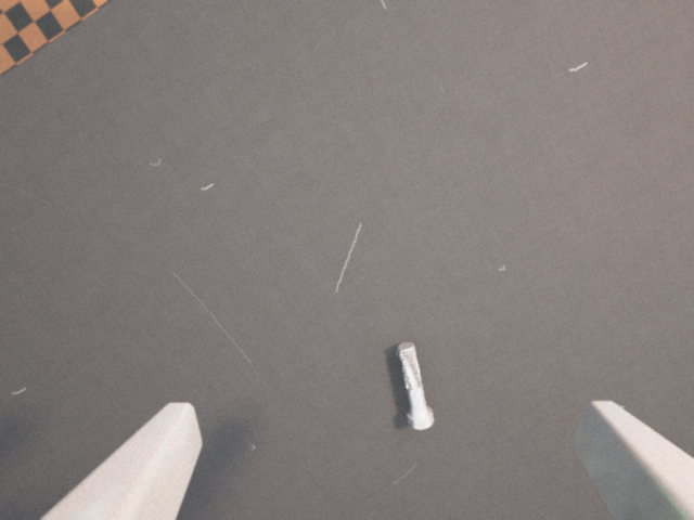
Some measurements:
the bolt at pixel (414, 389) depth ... 23 centimeters
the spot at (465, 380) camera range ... 24 centimeters
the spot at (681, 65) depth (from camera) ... 20 centimeters
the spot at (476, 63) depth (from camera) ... 20 centimeters
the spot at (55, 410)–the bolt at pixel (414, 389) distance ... 22 centimeters
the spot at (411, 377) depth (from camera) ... 23 centimeters
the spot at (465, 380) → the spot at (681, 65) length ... 21 centimeters
